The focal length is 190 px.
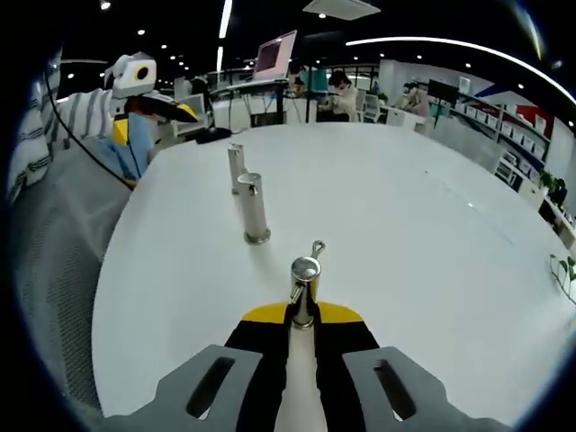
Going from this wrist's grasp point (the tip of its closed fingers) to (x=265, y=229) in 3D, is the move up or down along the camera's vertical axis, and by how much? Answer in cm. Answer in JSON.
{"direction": "up", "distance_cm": 5.3}

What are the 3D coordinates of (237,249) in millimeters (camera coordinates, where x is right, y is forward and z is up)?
(-56, 172, -28)

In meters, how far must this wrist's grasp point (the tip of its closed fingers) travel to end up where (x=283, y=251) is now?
0.06

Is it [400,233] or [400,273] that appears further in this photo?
[400,233]

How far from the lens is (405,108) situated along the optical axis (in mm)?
3556

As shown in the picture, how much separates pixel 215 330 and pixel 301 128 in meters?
0.61

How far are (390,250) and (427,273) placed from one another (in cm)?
4.7

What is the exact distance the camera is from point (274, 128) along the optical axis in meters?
0.57

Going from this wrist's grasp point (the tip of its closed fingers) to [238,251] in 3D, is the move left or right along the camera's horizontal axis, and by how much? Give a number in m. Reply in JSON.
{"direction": "left", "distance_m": 0.059}

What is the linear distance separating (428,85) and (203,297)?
4.09 metres

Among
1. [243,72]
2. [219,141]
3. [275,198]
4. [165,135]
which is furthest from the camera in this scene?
[243,72]

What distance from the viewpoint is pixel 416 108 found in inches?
127.37

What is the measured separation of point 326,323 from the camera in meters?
0.09

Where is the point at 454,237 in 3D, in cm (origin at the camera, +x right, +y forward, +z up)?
(20.6, 18.7, -2.3)

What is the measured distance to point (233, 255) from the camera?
6.55 inches

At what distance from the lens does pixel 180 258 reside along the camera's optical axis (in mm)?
158

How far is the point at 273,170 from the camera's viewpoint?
30.8 centimetres

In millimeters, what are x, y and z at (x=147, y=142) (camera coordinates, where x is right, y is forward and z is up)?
(-711, 641, 366)

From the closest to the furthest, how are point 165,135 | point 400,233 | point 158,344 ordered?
1. point 158,344
2. point 400,233
3. point 165,135

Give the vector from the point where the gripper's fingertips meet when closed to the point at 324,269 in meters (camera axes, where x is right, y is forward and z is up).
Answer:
(0.019, 0.031, 0.020)

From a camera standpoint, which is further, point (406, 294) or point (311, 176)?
point (311, 176)

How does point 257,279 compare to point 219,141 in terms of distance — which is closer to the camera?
point 257,279

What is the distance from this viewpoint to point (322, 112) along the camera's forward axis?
2.13 m

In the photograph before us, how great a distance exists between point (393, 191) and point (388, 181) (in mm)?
35

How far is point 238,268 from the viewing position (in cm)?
15.5

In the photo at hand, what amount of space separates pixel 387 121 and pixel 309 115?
177.5cm

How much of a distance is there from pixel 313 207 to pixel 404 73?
595.6 centimetres
